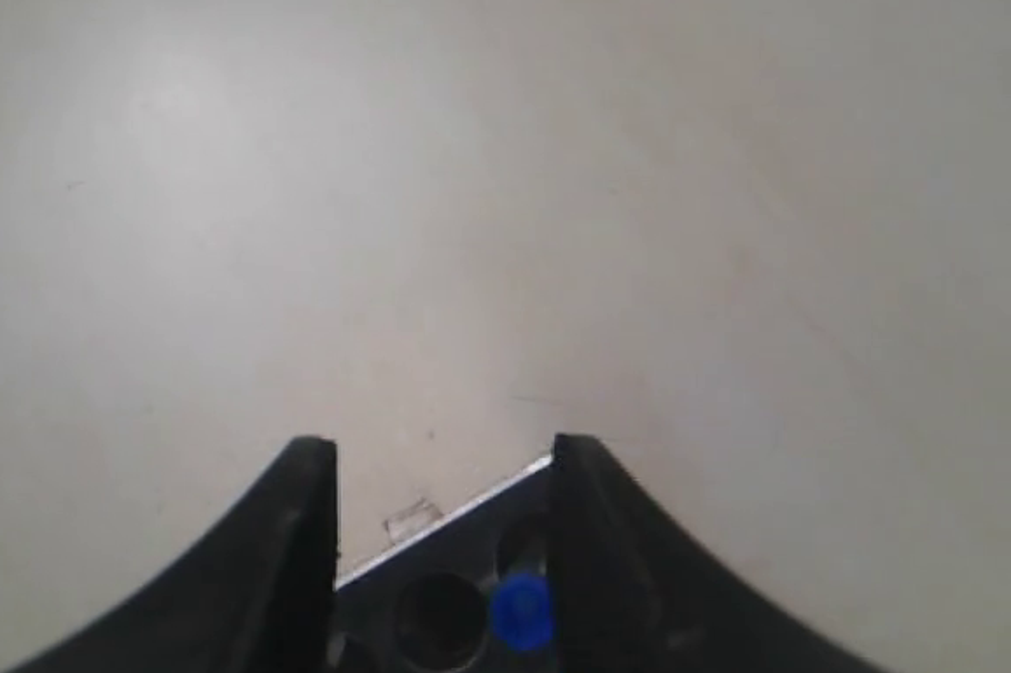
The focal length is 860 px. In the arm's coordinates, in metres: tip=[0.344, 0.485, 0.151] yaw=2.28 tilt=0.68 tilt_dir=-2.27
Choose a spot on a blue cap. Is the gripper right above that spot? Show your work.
Blue cap: at (522, 612)
Spot straight below the gripper: (482, 517)
Error right in the image ≈ 0.009 m
Error up in the image ≈ -0.017 m
Image right, in the arm's axes = (cos(yaw), sin(yaw)) = (cos(2.28), sin(2.28)) = (-0.651, 0.759)
Image up, in the arm's axes = (-sin(yaw), cos(yaw)) = (-0.759, -0.651)
Move = error right · image right + error up · image up = 0.009 · (-0.651, 0.759) + (-0.017) · (-0.759, -0.651) = (0.007, 0.018) m
Goal = tip + move = (0.344, 0.485) + (0.007, 0.018) = (0.351, 0.503) m
Distance to move = √(0.007² + 0.018²) = 0.019 m
Lined up (within 0.02 m)? 0.019 < 0.02, so yes
